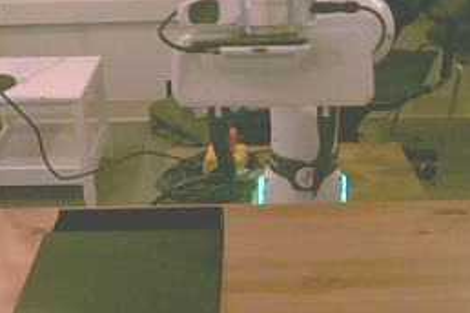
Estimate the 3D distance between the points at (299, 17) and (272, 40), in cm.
3.2
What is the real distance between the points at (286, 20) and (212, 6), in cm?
7.2
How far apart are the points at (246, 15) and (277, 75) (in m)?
0.07
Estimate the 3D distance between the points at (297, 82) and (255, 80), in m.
0.04
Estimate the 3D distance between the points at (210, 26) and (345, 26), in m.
0.12
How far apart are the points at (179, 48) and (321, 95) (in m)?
0.14
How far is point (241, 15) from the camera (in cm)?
65.0
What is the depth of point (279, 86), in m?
0.69
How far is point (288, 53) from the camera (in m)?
0.68
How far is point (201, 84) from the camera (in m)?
0.71
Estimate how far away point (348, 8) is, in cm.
65.9
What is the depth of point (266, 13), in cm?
64.0
